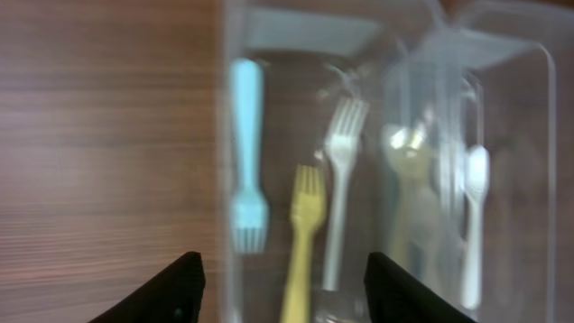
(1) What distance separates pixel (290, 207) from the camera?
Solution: Pixel (290, 207) sits about 25.7 centimetres away.
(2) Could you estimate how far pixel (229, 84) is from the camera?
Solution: Around 24.8 centimetres.
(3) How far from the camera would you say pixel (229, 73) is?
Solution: 24.8 centimetres from the camera.
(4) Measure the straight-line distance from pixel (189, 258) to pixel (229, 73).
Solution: It comes to 19.3 centimetres.
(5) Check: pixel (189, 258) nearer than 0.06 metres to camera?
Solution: No.
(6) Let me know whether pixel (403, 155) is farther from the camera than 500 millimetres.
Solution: No.
